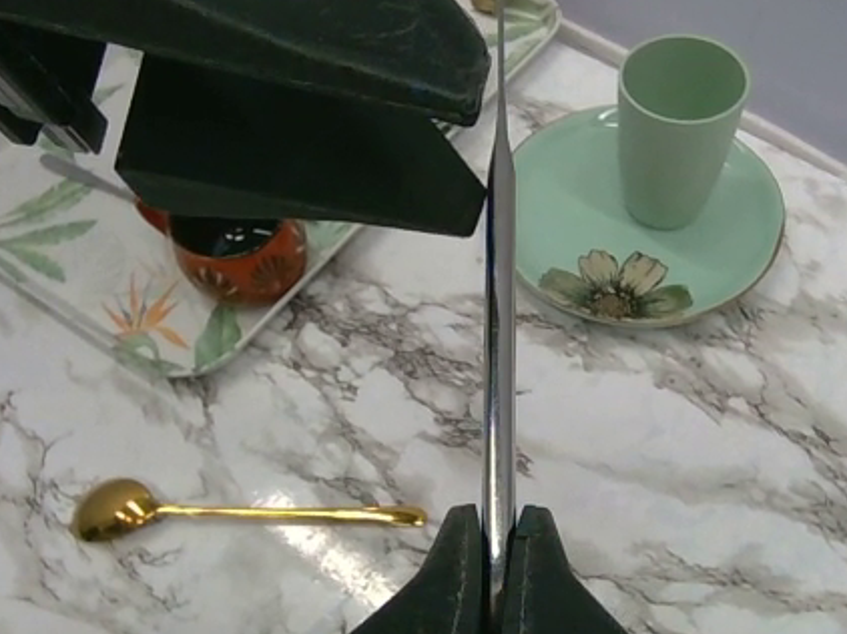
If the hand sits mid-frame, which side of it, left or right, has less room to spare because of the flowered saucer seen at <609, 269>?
right
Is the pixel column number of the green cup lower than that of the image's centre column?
no
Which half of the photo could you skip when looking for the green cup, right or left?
left
